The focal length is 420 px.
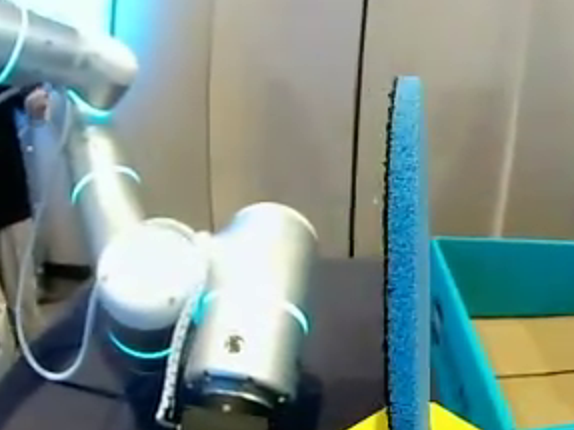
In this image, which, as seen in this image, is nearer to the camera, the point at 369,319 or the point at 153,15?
the point at 369,319

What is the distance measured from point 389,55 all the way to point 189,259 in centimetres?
128.7

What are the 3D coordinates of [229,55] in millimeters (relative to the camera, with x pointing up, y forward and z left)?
(689, 1754, 287)

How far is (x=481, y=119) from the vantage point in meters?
1.501

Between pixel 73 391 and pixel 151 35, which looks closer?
pixel 73 391

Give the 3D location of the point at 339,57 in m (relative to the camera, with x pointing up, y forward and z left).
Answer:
(0.582, 1.477, -0.164)

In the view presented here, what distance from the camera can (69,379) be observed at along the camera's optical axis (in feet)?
1.701

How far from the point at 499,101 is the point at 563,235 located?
2.118ft

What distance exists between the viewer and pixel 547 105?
1417mm

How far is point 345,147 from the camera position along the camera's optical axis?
156.6 centimetres

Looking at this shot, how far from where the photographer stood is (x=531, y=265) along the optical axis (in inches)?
21.84

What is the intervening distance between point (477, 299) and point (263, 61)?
1.379 m

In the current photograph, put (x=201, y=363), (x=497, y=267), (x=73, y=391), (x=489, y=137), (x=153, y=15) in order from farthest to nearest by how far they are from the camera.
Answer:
(x=153, y=15) → (x=489, y=137) → (x=497, y=267) → (x=73, y=391) → (x=201, y=363)

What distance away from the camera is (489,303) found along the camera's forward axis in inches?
23.13

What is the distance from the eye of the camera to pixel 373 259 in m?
0.831

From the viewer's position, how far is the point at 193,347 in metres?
0.338

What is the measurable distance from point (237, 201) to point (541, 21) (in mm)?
1524

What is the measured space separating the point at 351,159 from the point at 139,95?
1.097m

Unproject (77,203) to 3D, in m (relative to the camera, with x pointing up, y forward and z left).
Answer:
(0.021, 0.511, 0.283)

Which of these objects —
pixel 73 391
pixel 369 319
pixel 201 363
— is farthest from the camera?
pixel 369 319

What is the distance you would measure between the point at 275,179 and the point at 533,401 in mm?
1465

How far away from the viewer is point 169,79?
1886 mm

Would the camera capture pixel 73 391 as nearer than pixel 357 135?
Yes
